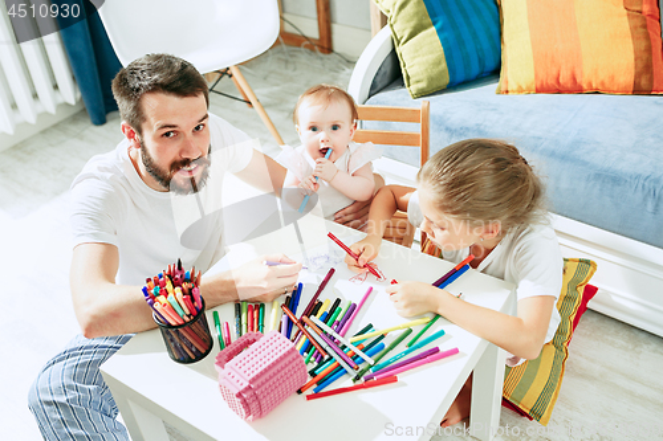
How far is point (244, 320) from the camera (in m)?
1.029
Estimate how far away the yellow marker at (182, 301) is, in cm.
85.3
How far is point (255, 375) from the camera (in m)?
0.831
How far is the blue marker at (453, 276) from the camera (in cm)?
108.7
